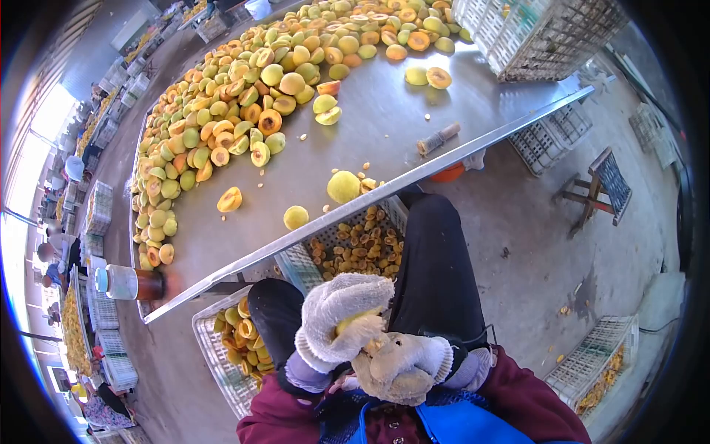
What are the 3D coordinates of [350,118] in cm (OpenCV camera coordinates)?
(0.5, -24.0, 50.0)

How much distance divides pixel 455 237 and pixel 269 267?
0.761 m

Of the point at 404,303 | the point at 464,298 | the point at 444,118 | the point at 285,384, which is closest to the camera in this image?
the point at 285,384

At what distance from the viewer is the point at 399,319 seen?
0.399m

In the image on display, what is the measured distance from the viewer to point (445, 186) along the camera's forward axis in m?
0.827

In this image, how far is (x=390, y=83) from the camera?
0.507 meters

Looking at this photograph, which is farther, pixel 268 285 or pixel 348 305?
pixel 268 285

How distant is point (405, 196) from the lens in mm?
557

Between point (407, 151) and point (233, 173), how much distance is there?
0.441m

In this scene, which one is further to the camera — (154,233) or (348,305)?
(154,233)

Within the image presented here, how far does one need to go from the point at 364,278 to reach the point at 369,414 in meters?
0.197

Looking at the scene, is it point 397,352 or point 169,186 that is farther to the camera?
point 169,186

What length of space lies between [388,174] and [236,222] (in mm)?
371

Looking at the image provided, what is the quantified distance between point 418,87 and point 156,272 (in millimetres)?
946

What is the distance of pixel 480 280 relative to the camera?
712 millimetres

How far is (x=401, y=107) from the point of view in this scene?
480 millimetres

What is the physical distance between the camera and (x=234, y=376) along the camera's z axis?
0.607m

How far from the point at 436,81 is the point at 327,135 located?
11.84 inches

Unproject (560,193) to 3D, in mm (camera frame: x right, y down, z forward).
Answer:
(976, -120, 690)

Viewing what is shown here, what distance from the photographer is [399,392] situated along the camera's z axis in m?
0.179

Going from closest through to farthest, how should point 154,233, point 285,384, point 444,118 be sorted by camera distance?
1. point 285,384
2. point 444,118
3. point 154,233

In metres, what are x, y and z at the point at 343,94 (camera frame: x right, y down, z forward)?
(-0.011, -0.326, 0.526)

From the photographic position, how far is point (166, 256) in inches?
20.41
